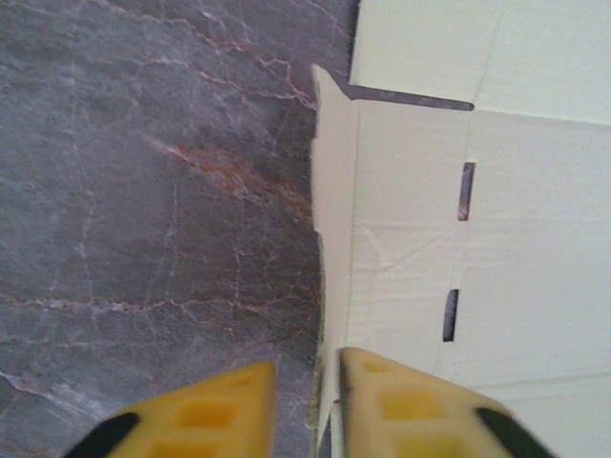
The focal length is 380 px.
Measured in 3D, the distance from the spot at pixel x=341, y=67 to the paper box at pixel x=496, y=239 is 8.3 cm.
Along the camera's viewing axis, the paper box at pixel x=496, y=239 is 13.7 cm out.
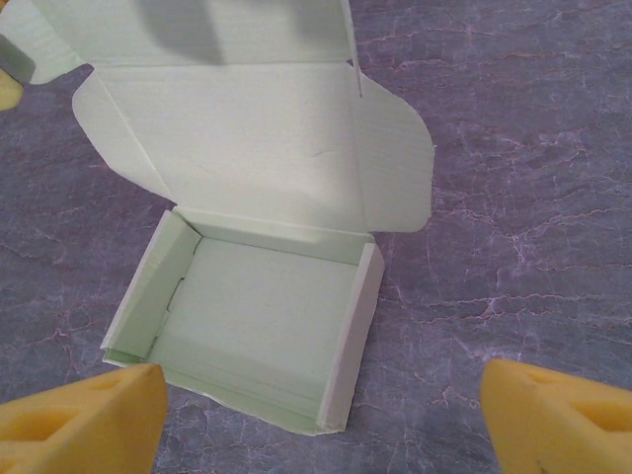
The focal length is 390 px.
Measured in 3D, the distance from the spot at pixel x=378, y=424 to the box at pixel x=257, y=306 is 10.7 cm.
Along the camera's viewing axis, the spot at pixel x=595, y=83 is 27.4 cm out.
